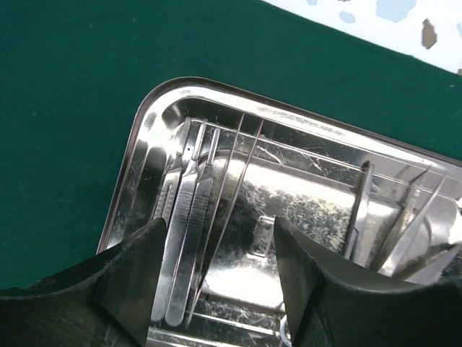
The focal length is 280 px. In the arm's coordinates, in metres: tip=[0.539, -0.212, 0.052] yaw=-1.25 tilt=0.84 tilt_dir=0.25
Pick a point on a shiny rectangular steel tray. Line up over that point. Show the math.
Shiny rectangular steel tray: at (308, 158)
Where the gripper would land: (218, 214)
Gap right in the picture ≈ 0.057 m
Gap up in the picture ≈ 0.036 m
Picture right, in the arm's axes = (cos(yaw), sin(yaw)) = (cos(-1.25), sin(-1.25)) = (0.315, -0.949)
Picture up, in the arm's axes = (-sin(yaw), cos(yaw)) = (0.949, 0.315)
Move = gap right × picture right + gap up × picture up = 0.057 × (0.315, -0.949) + 0.036 × (0.949, 0.315) = (0.052, -0.043) m
Target = tip + move = (0.539, -0.212) + (0.052, -0.043) = (0.591, -0.255) m
Distance to move = √(0.052² + (-0.043)²) = 0.067 m
Lined up before moving (within 0.02 m)? 0.067 ≥ 0.02, so no
